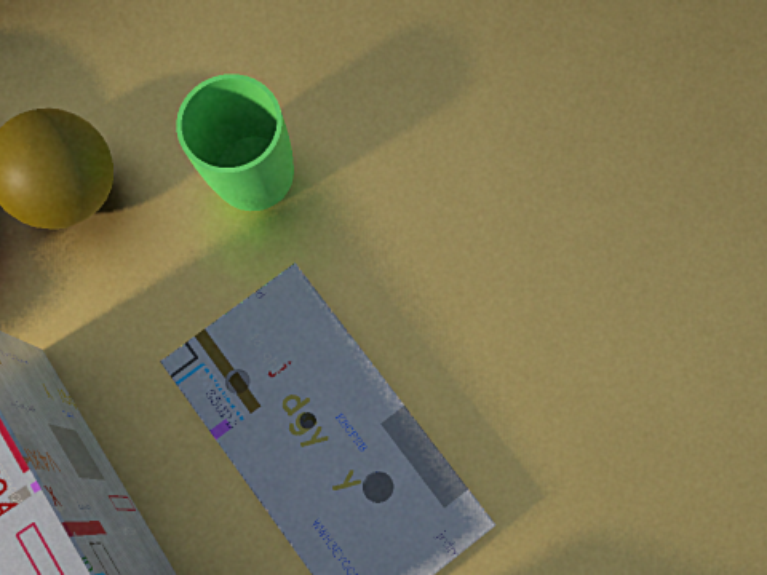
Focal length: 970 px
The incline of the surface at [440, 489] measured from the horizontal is 0°.
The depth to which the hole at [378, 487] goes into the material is 1 centimetre.
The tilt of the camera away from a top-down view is 13°.
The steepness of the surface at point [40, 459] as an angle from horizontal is 90°.
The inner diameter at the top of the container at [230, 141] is 3 centimetres.
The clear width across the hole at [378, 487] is 1 centimetre.
